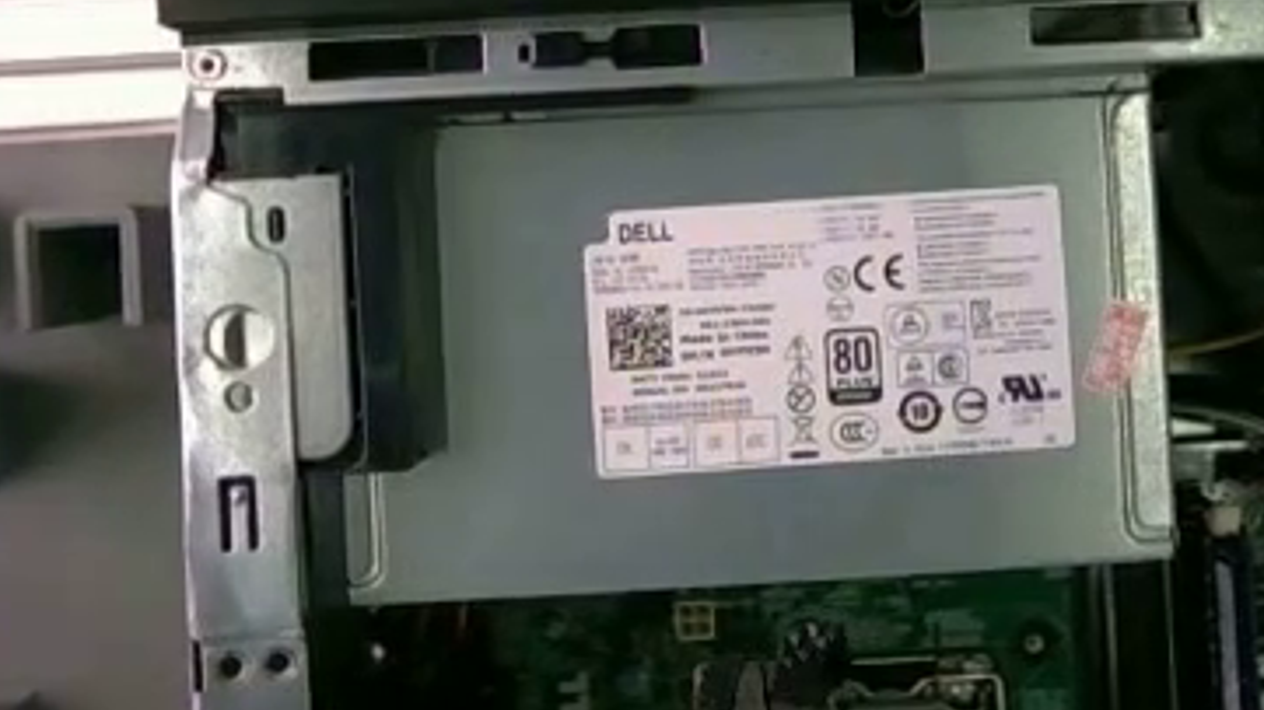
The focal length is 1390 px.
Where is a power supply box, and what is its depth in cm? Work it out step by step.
Pixel: (754, 337)
Opposite edges: (442, 359), (1141, 324)
Apparent span = √((1141 - 442)² + (359 - 324)²) = 700 px
True span ≈ 11.2 cm
Distance from the camera = focal length × true span / apparent span = 1390 × 11.2 / 700 = 22.2 cm
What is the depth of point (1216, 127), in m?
0.374
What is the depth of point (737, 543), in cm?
22.2
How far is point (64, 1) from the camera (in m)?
0.378
